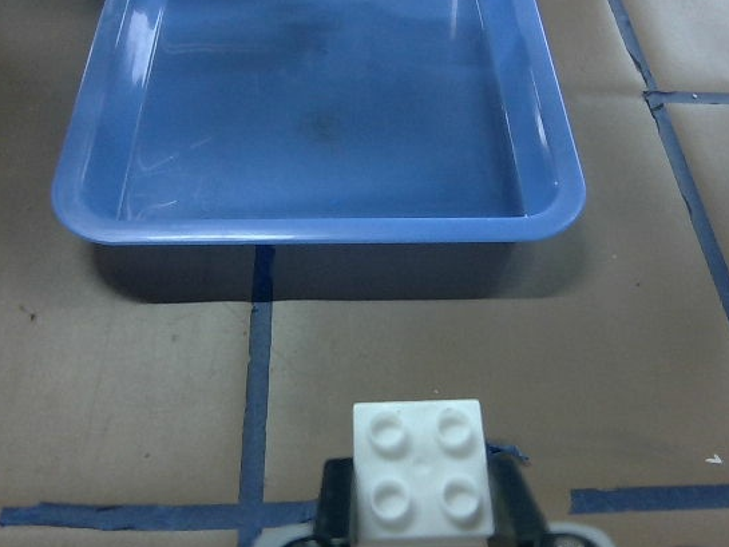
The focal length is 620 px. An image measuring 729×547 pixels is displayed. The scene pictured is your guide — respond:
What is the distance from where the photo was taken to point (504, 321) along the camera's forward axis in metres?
0.304

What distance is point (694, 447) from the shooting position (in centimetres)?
27.4

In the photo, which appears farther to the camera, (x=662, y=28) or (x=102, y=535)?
(x=662, y=28)

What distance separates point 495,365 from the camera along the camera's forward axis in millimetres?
292

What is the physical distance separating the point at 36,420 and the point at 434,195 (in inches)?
8.73

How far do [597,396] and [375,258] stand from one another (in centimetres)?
12.6

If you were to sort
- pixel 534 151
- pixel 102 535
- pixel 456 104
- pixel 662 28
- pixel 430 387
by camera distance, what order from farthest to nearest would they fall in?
pixel 662 28 > pixel 456 104 > pixel 534 151 > pixel 430 387 > pixel 102 535

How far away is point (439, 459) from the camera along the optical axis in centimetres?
14.6

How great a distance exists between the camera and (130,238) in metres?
0.284

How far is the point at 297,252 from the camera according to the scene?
0.322 meters

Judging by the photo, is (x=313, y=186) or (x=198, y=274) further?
(x=313, y=186)

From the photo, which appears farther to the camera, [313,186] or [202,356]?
[313,186]

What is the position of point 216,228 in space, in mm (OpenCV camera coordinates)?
(-69, -21, 289)

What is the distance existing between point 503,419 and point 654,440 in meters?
0.068

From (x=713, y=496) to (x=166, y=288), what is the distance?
26.7 centimetres

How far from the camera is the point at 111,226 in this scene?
289 millimetres

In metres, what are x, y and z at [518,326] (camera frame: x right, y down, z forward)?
(0.075, 0.026, 0.303)

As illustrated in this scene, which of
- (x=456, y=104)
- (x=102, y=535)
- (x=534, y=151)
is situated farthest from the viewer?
(x=456, y=104)

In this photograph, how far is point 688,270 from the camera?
0.323 m

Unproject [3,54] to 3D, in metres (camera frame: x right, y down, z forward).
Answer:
(-0.228, -0.139, 0.396)

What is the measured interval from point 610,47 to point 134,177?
31.5 centimetres

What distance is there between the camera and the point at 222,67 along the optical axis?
391 mm

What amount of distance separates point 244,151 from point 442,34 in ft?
0.526
